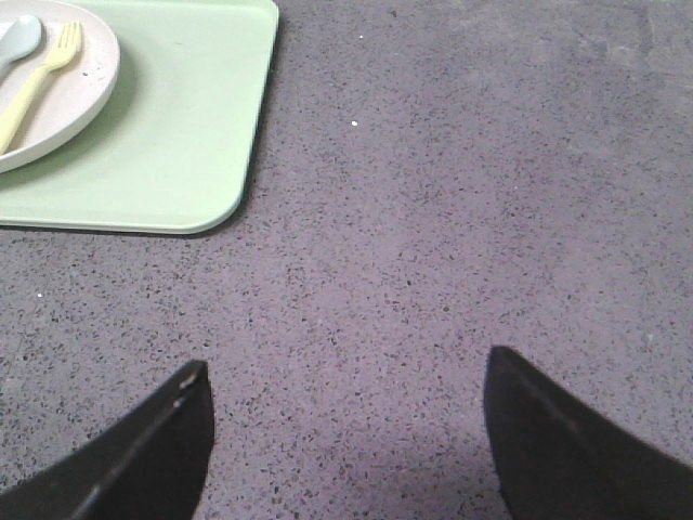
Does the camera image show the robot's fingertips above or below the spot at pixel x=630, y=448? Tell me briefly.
In the camera image, the robot's fingertips are above the spot at pixel x=630, y=448.
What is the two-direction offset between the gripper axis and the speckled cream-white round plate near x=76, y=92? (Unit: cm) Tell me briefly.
Go 21 centimeters left and 4 centimeters up.
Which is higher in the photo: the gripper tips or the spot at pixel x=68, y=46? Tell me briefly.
The spot at pixel x=68, y=46 is higher in the photo.
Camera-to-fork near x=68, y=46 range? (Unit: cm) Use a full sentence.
Seen from the camera, the fork near x=68, y=46 lies at a depth of 44 centimeters.
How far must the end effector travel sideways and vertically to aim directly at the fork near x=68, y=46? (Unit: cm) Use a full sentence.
Centering the claw on the fork near x=68, y=46 means moving it 23 centimeters left and 7 centimeters up.
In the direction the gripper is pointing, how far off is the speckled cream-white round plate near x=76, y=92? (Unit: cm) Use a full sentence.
Measured along the approach axis, the fingertips are short of the speckled cream-white round plate near x=76, y=92 by 33 centimeters.
